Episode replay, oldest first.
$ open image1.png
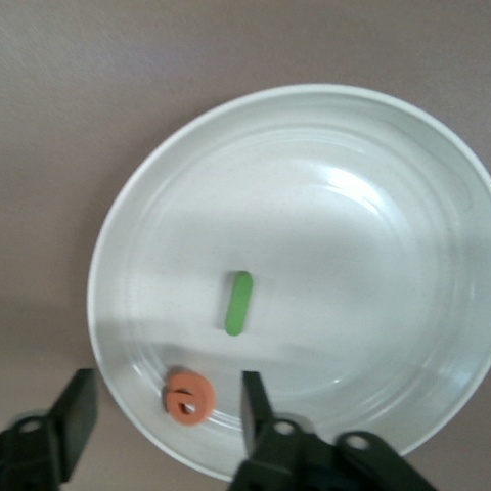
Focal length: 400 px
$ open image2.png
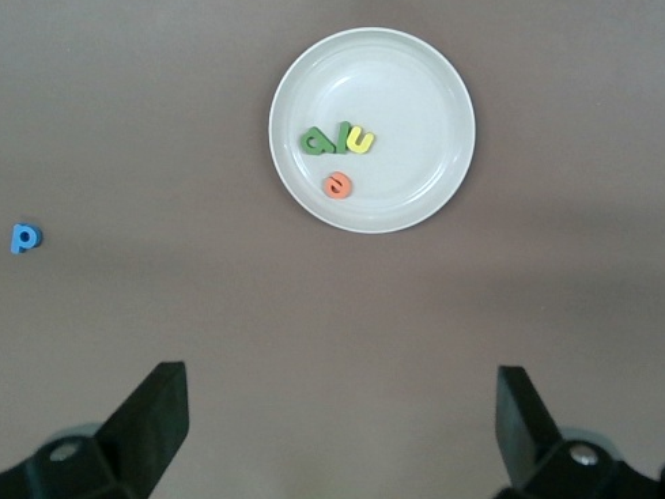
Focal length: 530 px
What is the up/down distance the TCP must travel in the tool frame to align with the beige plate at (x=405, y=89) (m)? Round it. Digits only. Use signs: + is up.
0.11
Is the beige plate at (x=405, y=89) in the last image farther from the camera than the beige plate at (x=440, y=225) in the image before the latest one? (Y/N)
Y.
